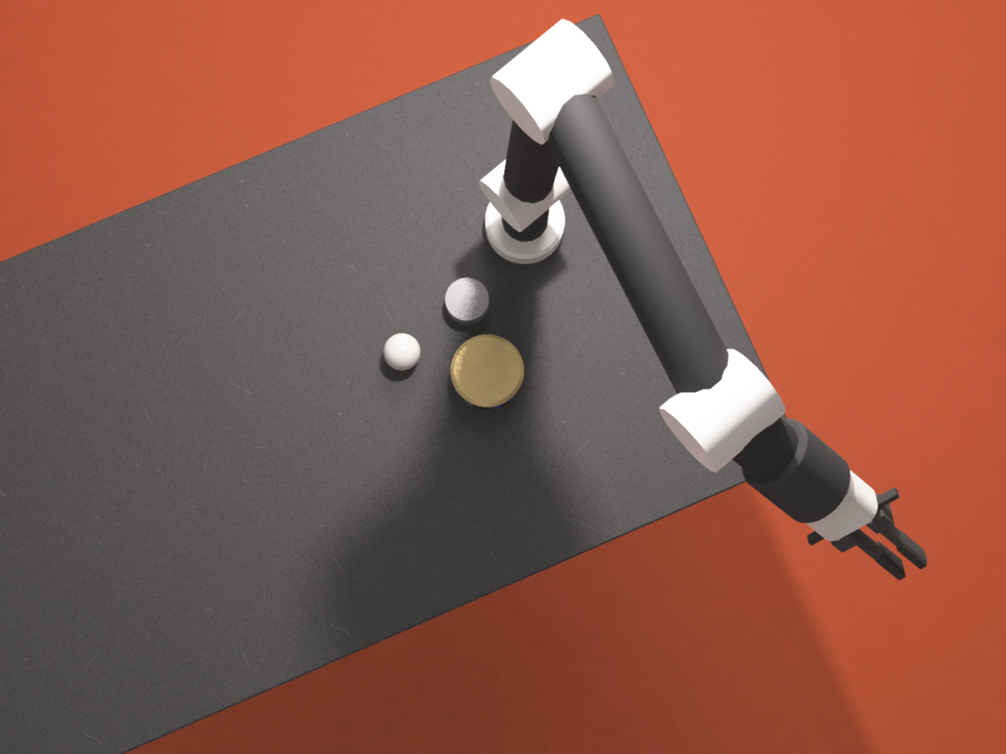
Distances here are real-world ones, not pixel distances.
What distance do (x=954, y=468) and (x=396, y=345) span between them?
1.24m

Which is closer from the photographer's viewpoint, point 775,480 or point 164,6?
point 775,480

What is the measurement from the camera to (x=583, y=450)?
1.86 m

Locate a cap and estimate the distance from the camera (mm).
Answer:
[467,301], 1863 mm

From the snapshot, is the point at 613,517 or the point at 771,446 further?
the point at 613,517

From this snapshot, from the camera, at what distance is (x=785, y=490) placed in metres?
1.36

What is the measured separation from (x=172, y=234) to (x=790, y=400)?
120.9cm

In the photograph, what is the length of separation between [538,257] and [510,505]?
0.957 ft

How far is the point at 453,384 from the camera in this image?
184.7 centimetres

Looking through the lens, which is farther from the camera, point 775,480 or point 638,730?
point 638,730

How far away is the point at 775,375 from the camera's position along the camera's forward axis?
2.71 meters

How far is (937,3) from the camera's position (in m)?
2.81

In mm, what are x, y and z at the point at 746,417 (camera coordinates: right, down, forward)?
(199, 33, 1307)

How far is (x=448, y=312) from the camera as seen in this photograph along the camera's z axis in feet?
6.18

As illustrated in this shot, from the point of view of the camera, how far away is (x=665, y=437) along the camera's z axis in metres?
1.87

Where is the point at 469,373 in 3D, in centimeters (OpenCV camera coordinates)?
(-3.9, -0.4, 184.2)

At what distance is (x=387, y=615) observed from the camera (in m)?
1.84

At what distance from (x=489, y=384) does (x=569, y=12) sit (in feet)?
3.84

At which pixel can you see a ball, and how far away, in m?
(401, 351), 1.838 m
